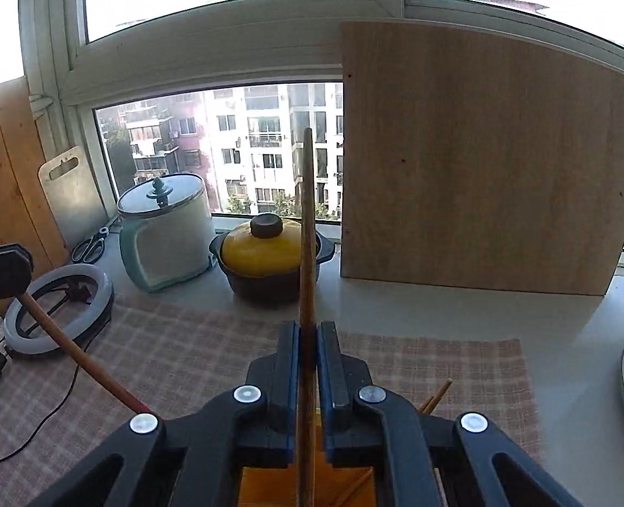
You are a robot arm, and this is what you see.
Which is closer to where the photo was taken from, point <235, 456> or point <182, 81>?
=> Point <235, 456>
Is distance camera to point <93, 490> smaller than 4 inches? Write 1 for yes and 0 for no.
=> 1
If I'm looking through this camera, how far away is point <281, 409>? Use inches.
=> About 3.0 inches
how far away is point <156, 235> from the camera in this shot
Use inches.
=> About 19.5 inches
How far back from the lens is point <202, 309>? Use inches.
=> About 20.2 inches
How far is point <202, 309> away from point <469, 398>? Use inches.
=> About 16.4 inches
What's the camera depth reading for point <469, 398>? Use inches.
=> About 14.1 inches
